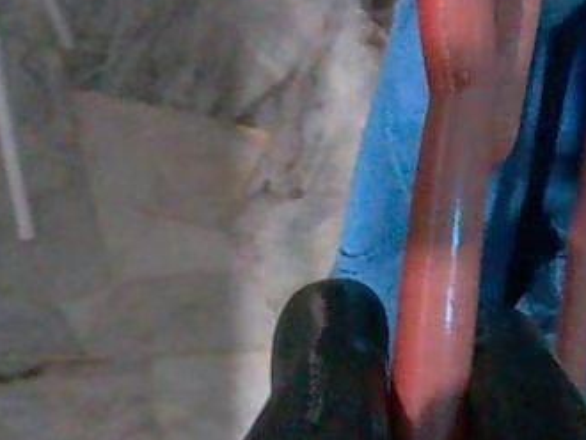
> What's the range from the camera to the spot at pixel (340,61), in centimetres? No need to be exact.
122 centimetres
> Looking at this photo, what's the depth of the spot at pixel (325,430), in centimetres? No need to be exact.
6 centimetres
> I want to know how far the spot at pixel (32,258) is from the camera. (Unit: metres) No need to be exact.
0.97 metres
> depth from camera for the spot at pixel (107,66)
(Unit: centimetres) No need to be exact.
121 centimetres
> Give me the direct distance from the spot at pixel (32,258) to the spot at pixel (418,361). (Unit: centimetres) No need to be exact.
97 centimetres
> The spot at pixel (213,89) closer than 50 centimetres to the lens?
no
